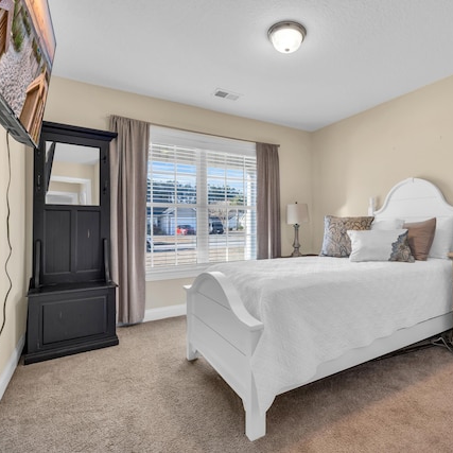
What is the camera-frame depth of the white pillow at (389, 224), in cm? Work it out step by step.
Edges: (371, 225), (404, 223)
True size across the view ≈ 34.9 cm
Apparent size = sqrt((404 - 371)^2 + (225 - 223)^2) = 33 px
Focal length ≈ 300 px
Distance = focal length * true size / apparent size = 300 * 34.9 / 33 = 317.3 cm
